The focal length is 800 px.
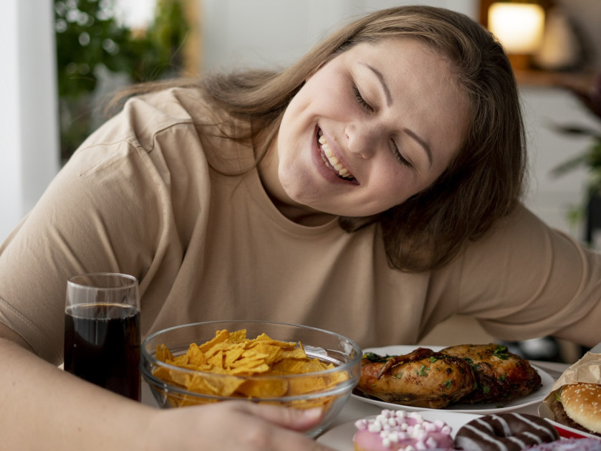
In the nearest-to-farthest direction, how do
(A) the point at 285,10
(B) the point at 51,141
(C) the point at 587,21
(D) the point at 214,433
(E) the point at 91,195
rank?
(D) the point at 214,433, (E) the point at 91,195, (B) the point at 51,141, (A) the point at 285,10, (C) the point at 587,21

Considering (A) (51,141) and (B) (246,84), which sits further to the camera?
(A) (51,141)

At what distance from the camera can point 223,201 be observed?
1.40 m

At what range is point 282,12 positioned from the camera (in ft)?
17.6

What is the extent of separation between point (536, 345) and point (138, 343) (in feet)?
11.4

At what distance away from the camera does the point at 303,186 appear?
1.28 metres

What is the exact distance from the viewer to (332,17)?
5.27m

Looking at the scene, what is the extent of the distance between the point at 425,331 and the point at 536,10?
5545 millimetres

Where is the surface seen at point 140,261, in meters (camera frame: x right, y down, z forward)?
(-0.25, 0.06, 1.27)

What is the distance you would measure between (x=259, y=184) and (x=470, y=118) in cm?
38

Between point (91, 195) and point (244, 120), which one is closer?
point (91, 195)

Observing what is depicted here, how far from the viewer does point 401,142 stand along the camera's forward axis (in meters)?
1.24

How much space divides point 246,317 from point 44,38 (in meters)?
1.07

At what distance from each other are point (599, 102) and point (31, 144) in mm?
2740

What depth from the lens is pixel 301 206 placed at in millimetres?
1472

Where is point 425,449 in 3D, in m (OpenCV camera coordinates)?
(0.13, 0.24, 0.86)

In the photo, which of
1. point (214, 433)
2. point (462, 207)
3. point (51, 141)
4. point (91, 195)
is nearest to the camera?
point (214, 433)

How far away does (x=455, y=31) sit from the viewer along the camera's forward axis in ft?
4.30

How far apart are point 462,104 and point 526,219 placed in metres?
0.37

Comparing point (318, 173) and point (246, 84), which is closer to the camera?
point (318, 173)

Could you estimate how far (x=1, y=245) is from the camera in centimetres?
113

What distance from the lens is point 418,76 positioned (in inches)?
48.8

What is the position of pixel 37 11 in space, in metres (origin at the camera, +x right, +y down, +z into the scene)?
(-0.66, -0.54, 2.06)
